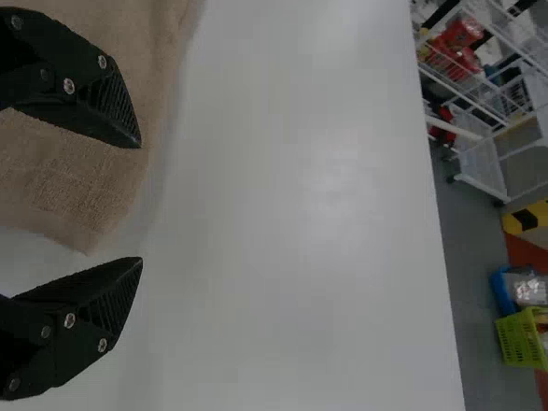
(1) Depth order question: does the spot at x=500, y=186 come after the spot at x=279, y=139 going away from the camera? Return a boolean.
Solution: True
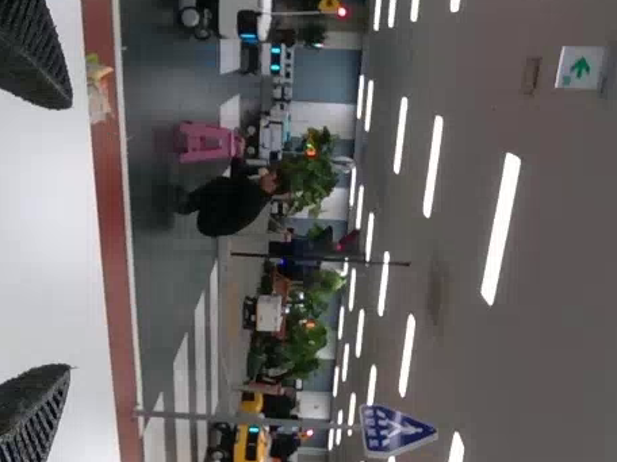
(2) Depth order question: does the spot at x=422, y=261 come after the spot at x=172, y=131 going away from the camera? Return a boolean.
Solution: True
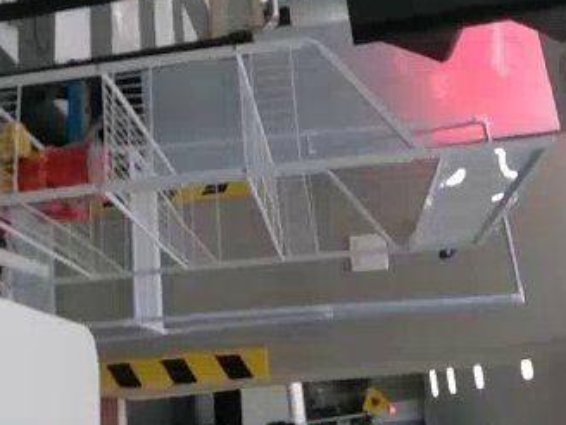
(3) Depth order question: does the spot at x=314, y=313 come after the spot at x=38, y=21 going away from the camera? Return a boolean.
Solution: False
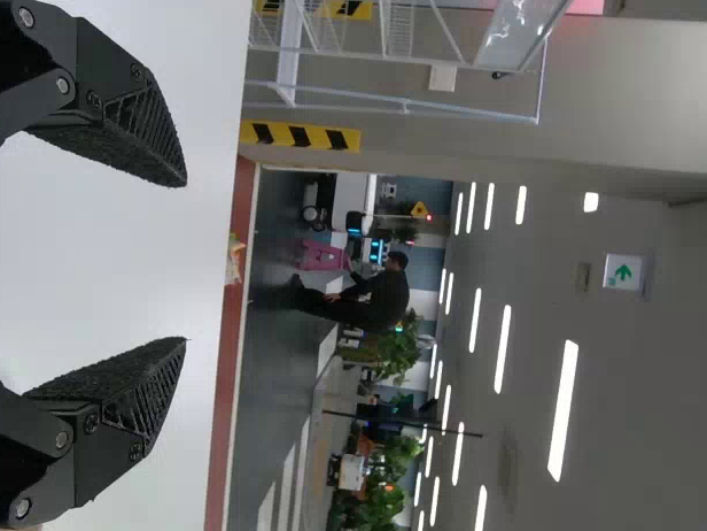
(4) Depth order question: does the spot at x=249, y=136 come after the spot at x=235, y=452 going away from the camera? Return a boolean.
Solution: False
